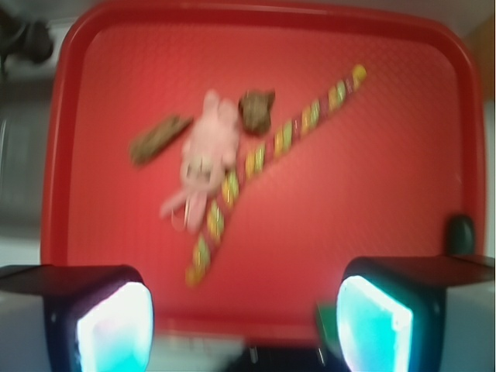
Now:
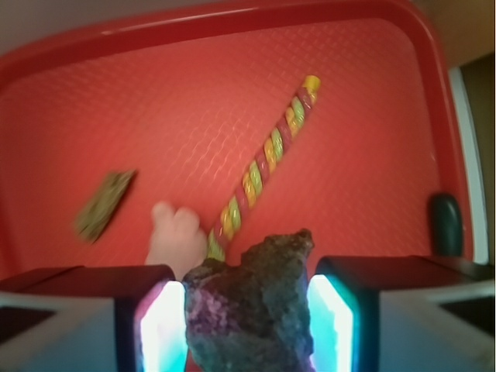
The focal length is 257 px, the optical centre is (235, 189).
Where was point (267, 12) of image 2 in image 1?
[332, 18]
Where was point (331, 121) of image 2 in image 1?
[367, 118]
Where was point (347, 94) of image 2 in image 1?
[387, 99]
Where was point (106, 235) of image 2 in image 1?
[152, 163]
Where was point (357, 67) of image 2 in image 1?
[401, 80]
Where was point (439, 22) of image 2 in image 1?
[482, 58]
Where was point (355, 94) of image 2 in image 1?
[394, 101]
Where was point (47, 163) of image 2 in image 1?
[123, 94]
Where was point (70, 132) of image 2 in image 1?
[149, 75]
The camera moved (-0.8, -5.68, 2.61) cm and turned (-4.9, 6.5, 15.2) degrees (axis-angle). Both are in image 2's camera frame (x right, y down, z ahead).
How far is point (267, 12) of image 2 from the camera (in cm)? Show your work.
Match in image 1: (332, 18)
Lens distortion: too large to triangulate
Depth by eye ≈ 20.0 cm
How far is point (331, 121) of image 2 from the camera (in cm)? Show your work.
Match in image 1: (367, 118)
Lens distortion: small
With the camera's turn undone = (367, 118) rotated by (4.9, -6.5, -15.2) degrees = (311, 69)
Disparity in y = 69 - 121 = -52 px
Pixels from centre = 69 - 189 = -120 px
Depth = (focal length · move down - pixels from centre · move ahead) / disparity = (257 · (-5.68) - (-120) · 2.61) / (-52) = (-1459.76 - (-313.2)) / (-52) = -1146.56 / (-52) = 22.0 cm
